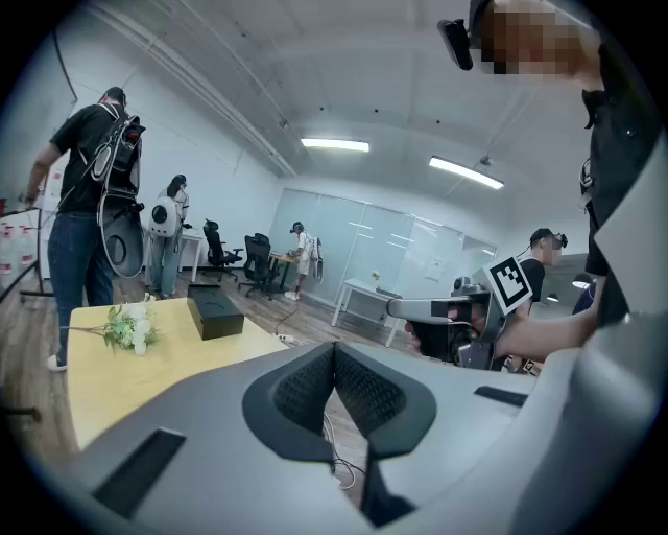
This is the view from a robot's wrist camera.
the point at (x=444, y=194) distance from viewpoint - 320 centimeters
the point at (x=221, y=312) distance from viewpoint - 47 centimeters
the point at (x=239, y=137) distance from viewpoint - 255 centimeters
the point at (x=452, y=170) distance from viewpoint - 218 centimeters
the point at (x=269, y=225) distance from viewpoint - 438 centimeters
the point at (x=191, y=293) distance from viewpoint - 50 centimeters
